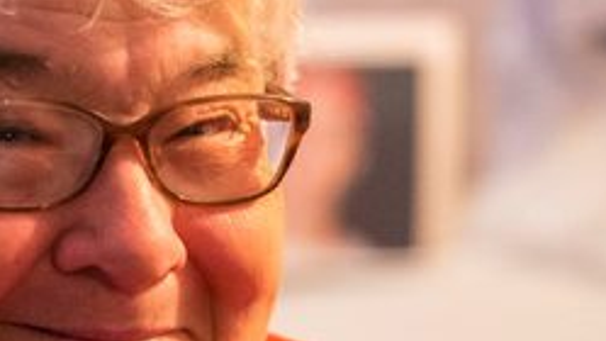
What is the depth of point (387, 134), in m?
2.412
